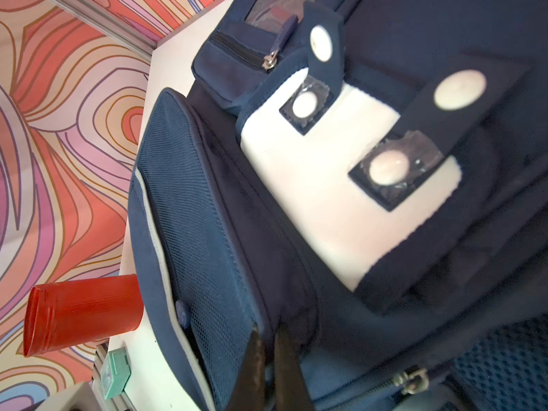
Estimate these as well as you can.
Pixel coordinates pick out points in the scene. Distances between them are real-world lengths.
point [89, 106]–point [526, 50] distance ... 70 centimetres
point [526, 50]-to-point [61, 225] depth gap ... 42 centimetres
distance camera to point [478, 75] ... 8 centimetres
point [231, 295] z-depth ... 12 centimetres
point [349, 133] depth (from camera) ... 11 centimetres
point [89, 106] distance to camera ... 53 centimetres
point [97, 259] depth estimate ... 56 centimetres
